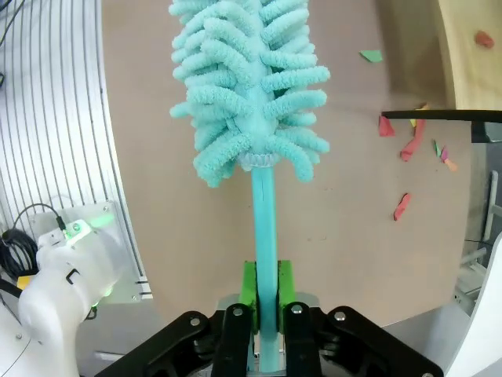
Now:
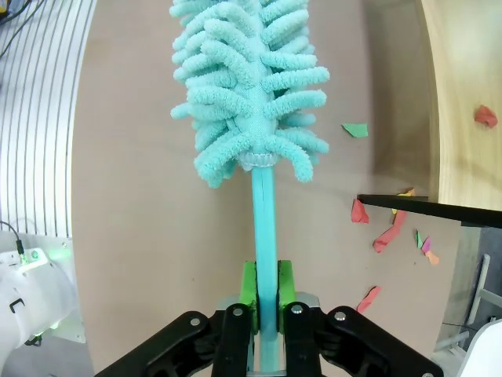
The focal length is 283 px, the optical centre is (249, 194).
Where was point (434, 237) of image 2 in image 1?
[450, 147]
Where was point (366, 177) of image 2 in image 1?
[386, 96]
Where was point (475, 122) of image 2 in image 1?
[476, 44]
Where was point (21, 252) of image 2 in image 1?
[63, 228]
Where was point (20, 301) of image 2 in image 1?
[75, 271]
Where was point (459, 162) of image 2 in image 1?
[467, 77]
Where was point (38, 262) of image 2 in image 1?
[81, 233]
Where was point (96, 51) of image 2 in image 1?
[114, 15]
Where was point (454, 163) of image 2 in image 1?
[464, 77]
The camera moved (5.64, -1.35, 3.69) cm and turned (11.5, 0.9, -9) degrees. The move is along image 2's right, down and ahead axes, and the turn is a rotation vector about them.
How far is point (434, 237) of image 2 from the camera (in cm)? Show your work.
In image 1: (450, 147)
Lens distortion: too large to triangulate
Depth ≈ 36.9 cm
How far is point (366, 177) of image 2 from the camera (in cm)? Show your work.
In image 1: (386, 96)
Lens distortion: too large to triangulate
Depth ≈ 35.8 cm
